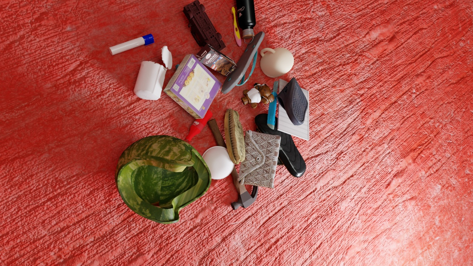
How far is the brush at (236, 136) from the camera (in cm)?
112.1
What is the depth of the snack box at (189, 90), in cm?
105.7
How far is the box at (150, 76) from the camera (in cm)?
100.5
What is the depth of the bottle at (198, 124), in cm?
109.0
